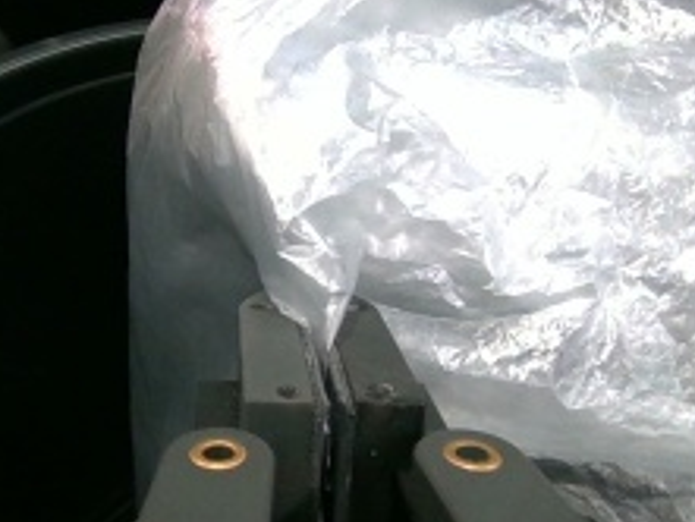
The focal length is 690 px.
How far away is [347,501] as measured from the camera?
0.08 m

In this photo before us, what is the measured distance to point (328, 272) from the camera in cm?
10.1

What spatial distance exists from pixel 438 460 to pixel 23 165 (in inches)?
7.11

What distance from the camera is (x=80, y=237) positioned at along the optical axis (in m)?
0.23

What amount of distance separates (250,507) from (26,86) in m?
0.18

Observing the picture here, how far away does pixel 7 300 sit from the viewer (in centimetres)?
20.8

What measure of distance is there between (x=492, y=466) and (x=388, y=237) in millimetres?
50

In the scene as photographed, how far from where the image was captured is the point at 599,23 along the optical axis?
15.8 cm

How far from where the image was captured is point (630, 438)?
11.4 cm

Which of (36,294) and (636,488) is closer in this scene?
(636,488)

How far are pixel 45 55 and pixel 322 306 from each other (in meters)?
0.15

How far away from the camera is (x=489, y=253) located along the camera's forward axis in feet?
0.39

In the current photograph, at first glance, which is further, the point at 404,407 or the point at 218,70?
the point at 218,70

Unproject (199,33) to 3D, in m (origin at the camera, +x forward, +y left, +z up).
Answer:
(0.138, 0.030, 0.046)

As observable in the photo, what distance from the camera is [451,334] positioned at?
0.376 ft

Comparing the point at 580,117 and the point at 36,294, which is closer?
the point at 580,117

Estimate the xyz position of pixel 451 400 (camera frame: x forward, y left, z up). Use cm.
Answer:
(11.1, -1.6, -2.2)

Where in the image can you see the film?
(595, 212)
